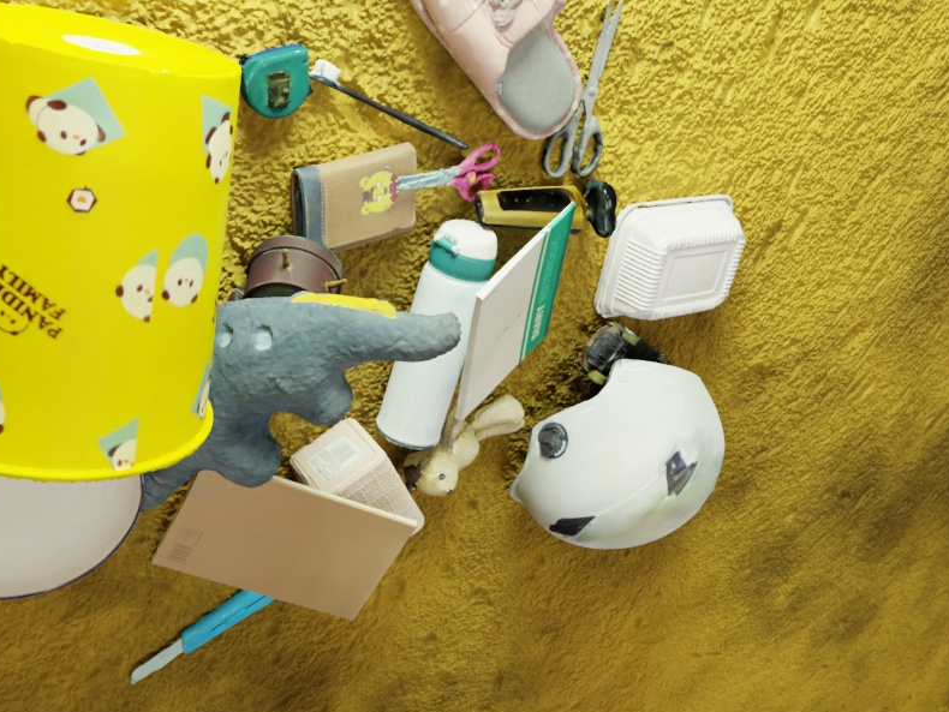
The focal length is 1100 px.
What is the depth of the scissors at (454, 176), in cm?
98.1
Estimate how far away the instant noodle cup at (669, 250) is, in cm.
121.2
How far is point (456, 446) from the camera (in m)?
1.13
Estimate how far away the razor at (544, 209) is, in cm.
105.6
